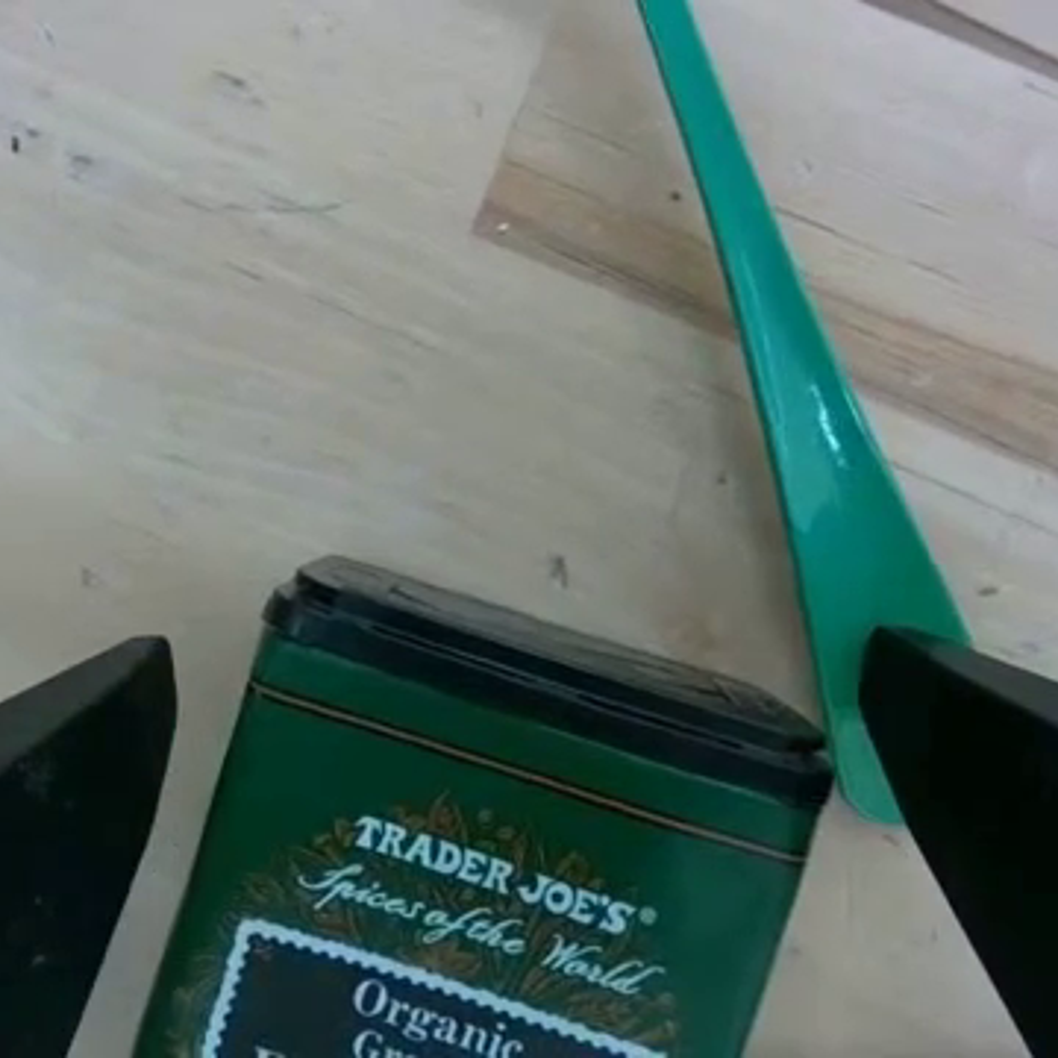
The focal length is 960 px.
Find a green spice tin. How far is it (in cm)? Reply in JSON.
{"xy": [504, 865], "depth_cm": 8.8}
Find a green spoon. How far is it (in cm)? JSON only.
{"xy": [806, 442], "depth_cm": 11.5}
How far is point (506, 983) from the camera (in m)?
0.088
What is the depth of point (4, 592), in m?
0.124
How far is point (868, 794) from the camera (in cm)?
11.8
